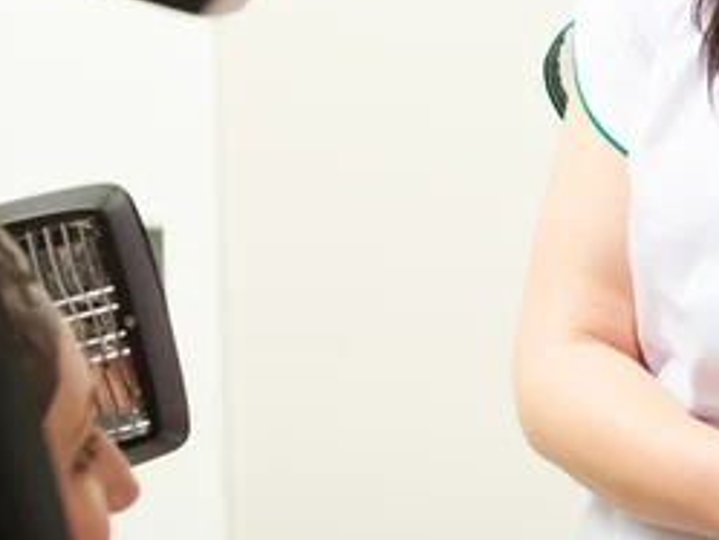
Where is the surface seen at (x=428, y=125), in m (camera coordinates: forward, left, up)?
(2.58, -0.08, 0.17)

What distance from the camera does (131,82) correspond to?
2704 millimetres

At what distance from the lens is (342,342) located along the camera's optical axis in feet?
8.74

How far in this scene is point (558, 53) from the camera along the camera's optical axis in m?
1.60

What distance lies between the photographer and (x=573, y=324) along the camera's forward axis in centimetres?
144

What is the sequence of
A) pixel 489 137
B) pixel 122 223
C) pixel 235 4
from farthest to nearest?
pixel 489 137 > pixel 122 223 > pixel 235 4

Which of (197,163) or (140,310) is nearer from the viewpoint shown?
(140,310)

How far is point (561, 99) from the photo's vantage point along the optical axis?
1.59 meters

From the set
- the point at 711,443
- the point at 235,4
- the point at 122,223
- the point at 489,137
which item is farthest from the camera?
the point at 489,137

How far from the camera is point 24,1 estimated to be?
2.76 meters

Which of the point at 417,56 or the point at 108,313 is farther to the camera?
the point at 417,56

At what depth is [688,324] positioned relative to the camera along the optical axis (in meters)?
1.38

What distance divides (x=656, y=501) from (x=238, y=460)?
1435 millimetres

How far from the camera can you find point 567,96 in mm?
1523

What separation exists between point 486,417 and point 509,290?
15 centimetres

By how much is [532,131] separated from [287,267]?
36cm

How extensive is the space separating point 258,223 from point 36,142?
32 centimetres

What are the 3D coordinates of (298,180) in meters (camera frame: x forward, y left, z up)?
(2.65, 0.07, 0.11)

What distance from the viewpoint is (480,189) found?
256 cm

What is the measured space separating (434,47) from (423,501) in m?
0.54

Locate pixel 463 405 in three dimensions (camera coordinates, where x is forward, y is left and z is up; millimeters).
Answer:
(2603, -123, -160)

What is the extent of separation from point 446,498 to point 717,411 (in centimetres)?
125

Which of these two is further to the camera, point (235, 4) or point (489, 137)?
point (489, 137)
